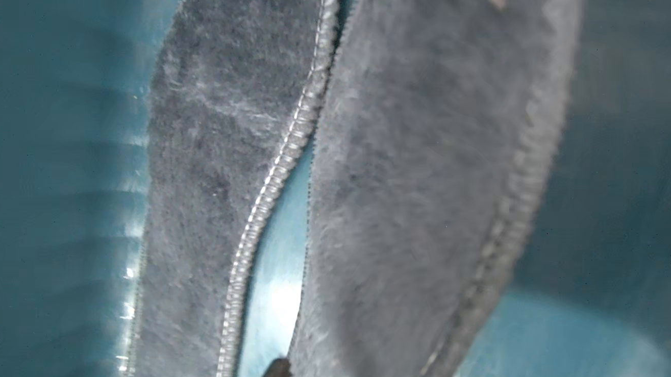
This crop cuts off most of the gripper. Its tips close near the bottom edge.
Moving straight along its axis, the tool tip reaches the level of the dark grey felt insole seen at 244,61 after 7.1 centimeters.
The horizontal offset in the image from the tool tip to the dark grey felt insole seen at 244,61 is 4.1 centimeters to the left.
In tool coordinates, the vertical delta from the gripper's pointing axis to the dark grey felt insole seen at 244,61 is 6.6 centimeters up.
